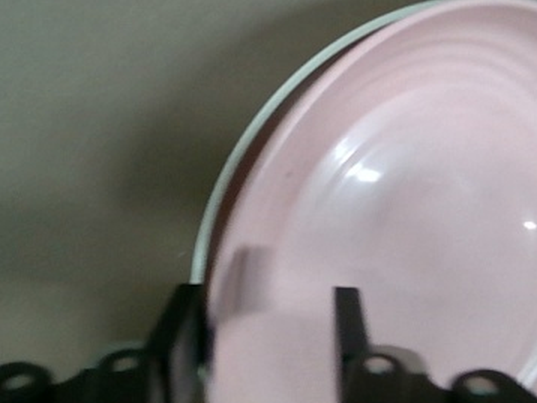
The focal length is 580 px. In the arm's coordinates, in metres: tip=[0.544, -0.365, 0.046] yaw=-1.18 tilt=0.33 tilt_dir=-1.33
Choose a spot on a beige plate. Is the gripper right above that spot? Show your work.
Beige plate: pixel (215, 202)
Spot straight below the gripper: (250, 308)
Offset right in the picture ≈ -0.007 m
Offset up in the picture ≈ 0.029 m
Picture right, in the arm's axes = (cos(yaw), sin(yaw)) = (cos(-1.18), sin(-1.18)) = (0.381, -0.925)
Picture up, in the arm's axes = (-sin(yaw), cos(yaw)) = (0.925, 0.381)
Move = offset right · picture right + offset up · picture up = -0.007 · (0.381, -0.925) + 0.029 · (0.925, 0.381) = (0.024, 0.018) m
New position = tip + move = (0.544, -0.365) + (0.024, 0.018) = (0.568, -0.347) m
Distance to move = √(0.024² + 0.018²) = 0.030 m
Lined up (within 0.02 m)? 0.030 ≥ 0.02, so no
